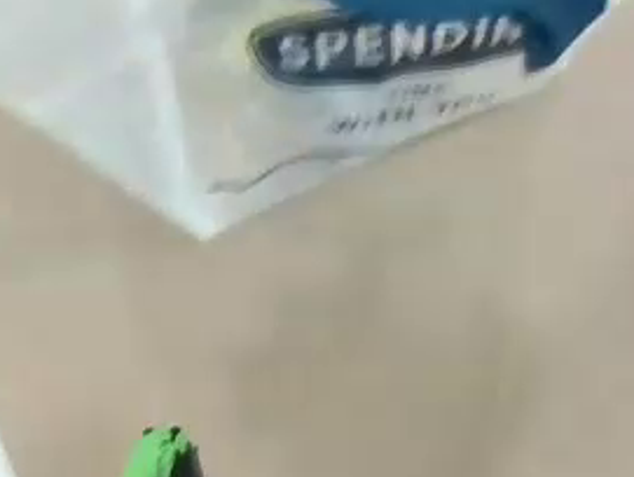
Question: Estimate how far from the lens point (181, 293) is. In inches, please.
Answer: ~18.7 inches

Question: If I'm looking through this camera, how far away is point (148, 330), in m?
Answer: ~0.475 metres

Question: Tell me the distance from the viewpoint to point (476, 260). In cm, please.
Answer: ~47.4 centimetres

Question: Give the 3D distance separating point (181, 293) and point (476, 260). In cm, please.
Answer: ~16.8 centimetres

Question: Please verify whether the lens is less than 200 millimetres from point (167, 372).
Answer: No

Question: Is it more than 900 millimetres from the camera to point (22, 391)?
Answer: No

